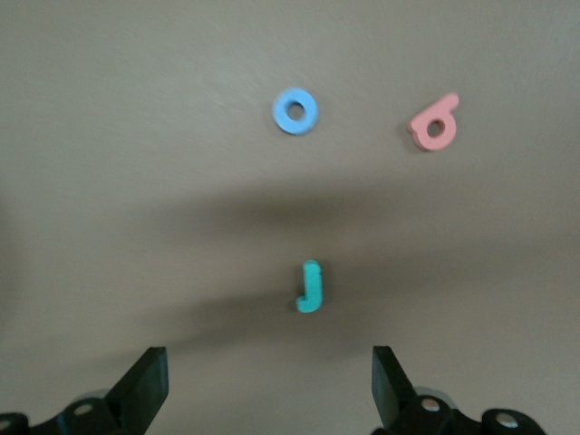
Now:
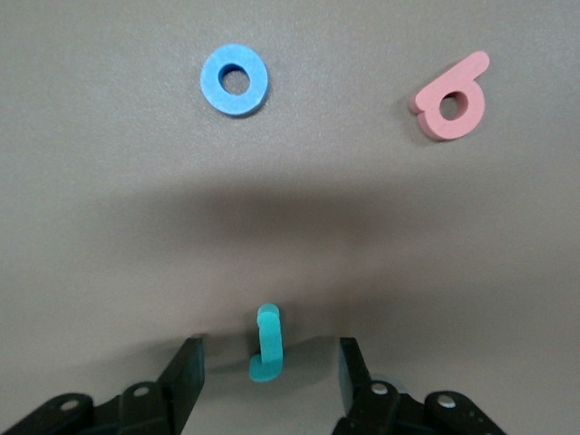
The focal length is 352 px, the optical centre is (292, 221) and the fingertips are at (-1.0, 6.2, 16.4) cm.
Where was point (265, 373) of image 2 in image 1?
[309, 307]
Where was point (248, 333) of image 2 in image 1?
[295, 281]
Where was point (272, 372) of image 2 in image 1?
[314, 305]
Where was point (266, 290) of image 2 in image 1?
[308, 250]
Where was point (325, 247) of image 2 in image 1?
[349, 222]
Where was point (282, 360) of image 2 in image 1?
[321, 297]
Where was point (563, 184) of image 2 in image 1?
[510, 180]
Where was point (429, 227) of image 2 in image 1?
[420, 208]
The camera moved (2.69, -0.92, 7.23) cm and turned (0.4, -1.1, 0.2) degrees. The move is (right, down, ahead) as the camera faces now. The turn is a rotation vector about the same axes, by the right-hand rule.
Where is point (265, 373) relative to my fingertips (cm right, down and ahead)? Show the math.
Same point in image 1: (309, 307)
Lens distortion: small
Without the rotation = (309, 307) rotated by (-0.4, 1.1, -0.2) degrees = (316, 310)
Shift in y = 310 - 373 = -63 px
Pixels from centre = 310 - 221 = 89 px
Depth = (focal length · move down - pixels from centre · move ahead) / shift = (352 · (-0.92) - 89 · 7.23) / (-63) = (-323.84 - 643.47) / (-63) = -967.31 / (-63) = 15.4 cm
Right of the camera = (x - centre x) · depth / focal length = (265 - 292) · 15.4 / 352 = -1.2 cm
Down from the camera = (y - centre y) · depth / focal length = (373 - 221) · 15.4 / 352 = 6.7 cm
Offset = (right, down, depth) - fingertips = (-1.2, 6.7, 15.4) - (-1.0, 6.2, 16.4) = (-0.2, 0.5, -1.0) cm
Between the fingers? yes
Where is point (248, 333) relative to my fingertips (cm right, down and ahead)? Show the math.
Same point in image 1: (295, 281)
Lens distortion: small
Without the rotation = (295, 281) rotated by (-0.4, 1.1, -0.2) degrees = (302, 284)
Shift in x = 302 - 248 = 54 px
Pixels from centre = 302 - 292 = 10 px
Depth = (focal length · move right - pixels from centre · move ahead) / shift = (352 · 2.69 - 10 · 7.23) / 54 = (946.88 - 72.3) / 54 = 874.58 / 54 = 16.2 cm
Right of the camera = (x - centre x) · depth / focal length = (248 - 292) · 16.2 / 352 = -2.0 cm
Down from the camera = (y - centre y) · depth / focal length = (333 - 221) · 16.2 / 352 = 5.2 cm
Offset = (right, down, depth) - fingertips = (-2.0, 5.2, 16.2) - (-1.0, 6.2, 16.4) = (-1.0, -1.0, -0.2) cm
Between the fingers? maybe
